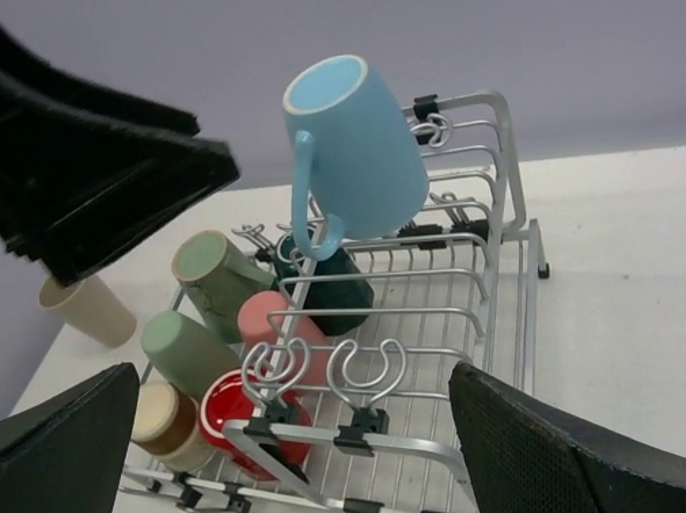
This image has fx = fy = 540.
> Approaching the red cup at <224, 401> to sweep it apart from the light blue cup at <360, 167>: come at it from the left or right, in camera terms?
right
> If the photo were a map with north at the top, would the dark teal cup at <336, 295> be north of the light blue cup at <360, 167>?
no
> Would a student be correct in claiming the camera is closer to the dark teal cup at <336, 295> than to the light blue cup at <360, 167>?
no
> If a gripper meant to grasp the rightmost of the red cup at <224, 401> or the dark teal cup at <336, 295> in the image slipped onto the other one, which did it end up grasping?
the red cup
